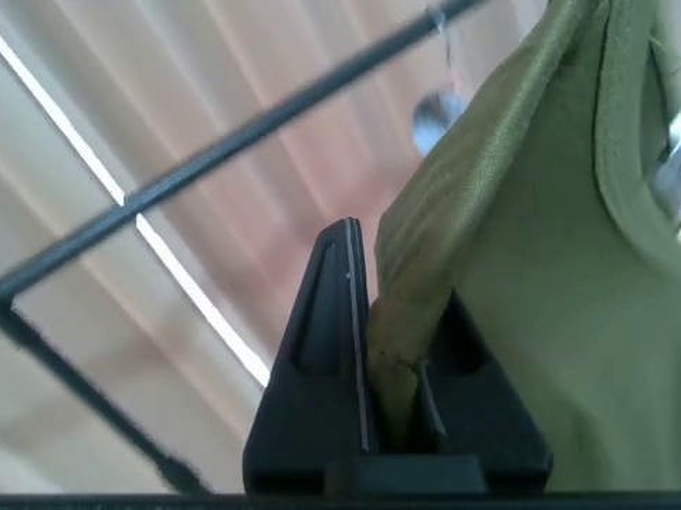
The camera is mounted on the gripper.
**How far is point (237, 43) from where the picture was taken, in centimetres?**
Approximately 63.9 cm

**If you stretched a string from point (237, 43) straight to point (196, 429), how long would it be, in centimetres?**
Approximately 67.4 cm

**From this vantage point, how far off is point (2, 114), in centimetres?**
Approximately 56.5 cm

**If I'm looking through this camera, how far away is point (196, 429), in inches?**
Approximately 33.7 in

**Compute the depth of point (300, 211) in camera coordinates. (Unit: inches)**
Approximately 30.2 in

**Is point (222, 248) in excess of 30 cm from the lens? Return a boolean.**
True

